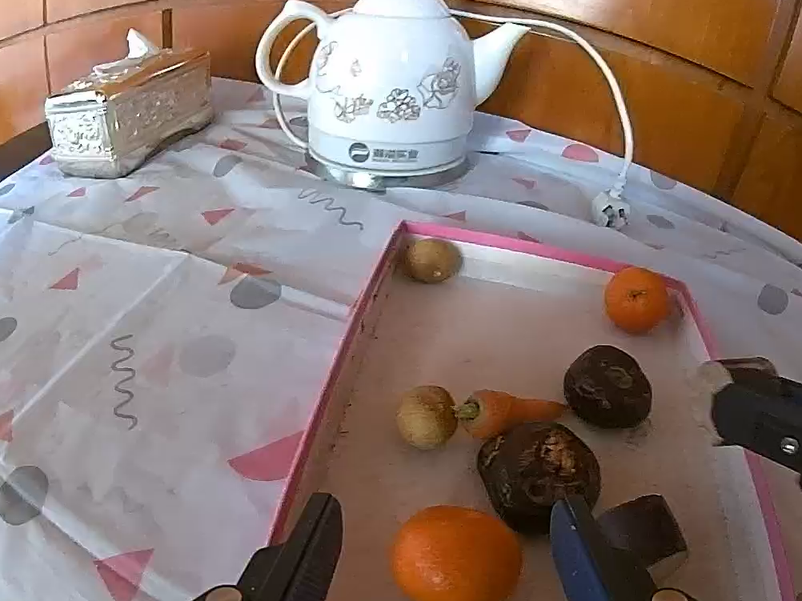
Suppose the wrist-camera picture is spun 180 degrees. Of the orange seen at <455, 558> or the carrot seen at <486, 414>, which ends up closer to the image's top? the orange
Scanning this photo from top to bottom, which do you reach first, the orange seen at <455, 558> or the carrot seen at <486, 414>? the carrot
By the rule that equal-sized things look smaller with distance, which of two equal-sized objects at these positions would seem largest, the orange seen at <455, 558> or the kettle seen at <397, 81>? the orange
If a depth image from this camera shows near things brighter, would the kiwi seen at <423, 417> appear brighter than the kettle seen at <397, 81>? yes
